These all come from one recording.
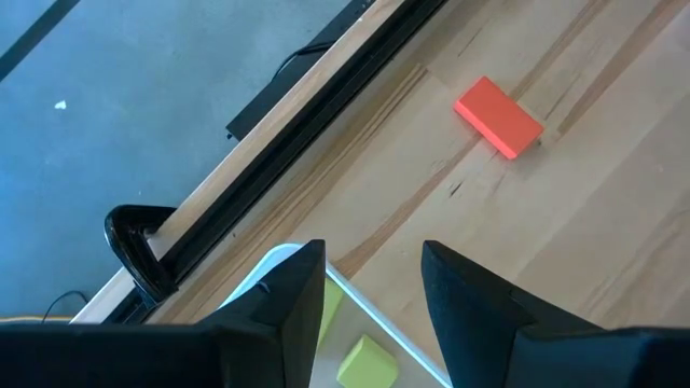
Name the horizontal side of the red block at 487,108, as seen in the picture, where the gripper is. left
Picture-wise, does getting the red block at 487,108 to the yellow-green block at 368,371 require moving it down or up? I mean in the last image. down
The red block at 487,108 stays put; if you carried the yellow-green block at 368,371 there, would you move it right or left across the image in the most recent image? right
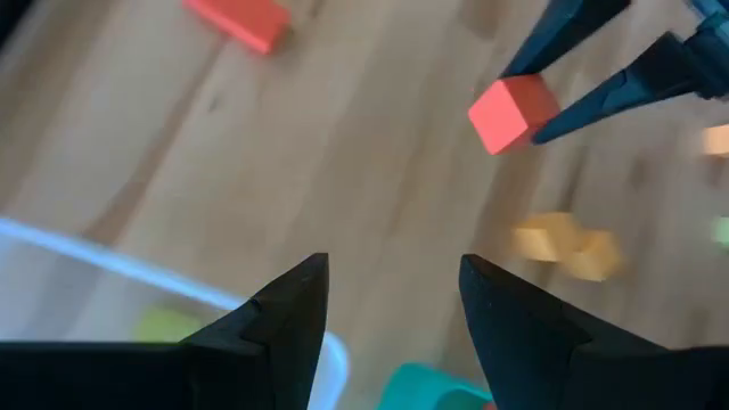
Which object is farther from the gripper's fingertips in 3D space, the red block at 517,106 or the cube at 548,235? cube
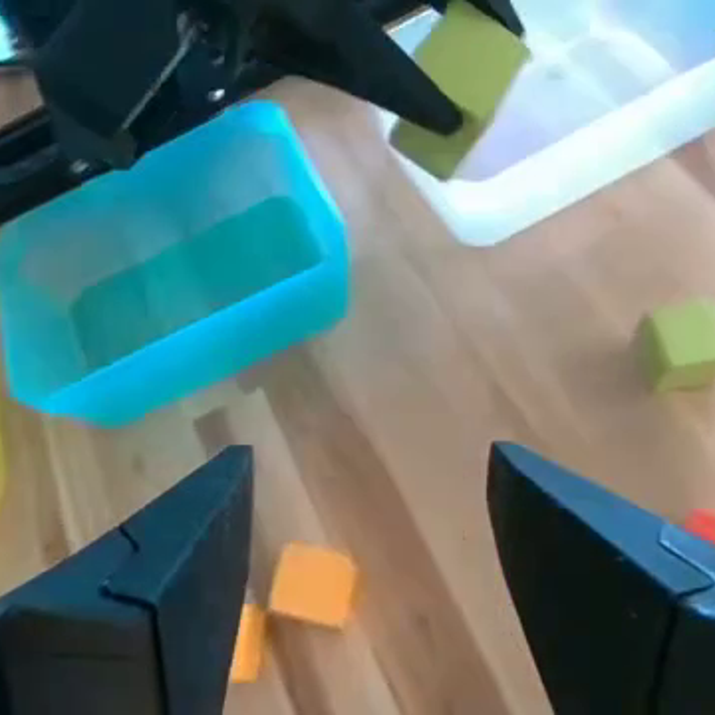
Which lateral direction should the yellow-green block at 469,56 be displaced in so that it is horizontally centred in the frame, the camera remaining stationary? left
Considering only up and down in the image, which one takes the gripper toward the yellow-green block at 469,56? up
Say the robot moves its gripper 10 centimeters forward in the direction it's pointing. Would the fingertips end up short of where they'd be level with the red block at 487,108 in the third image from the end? yep
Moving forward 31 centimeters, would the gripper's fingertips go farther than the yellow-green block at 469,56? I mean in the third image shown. yep
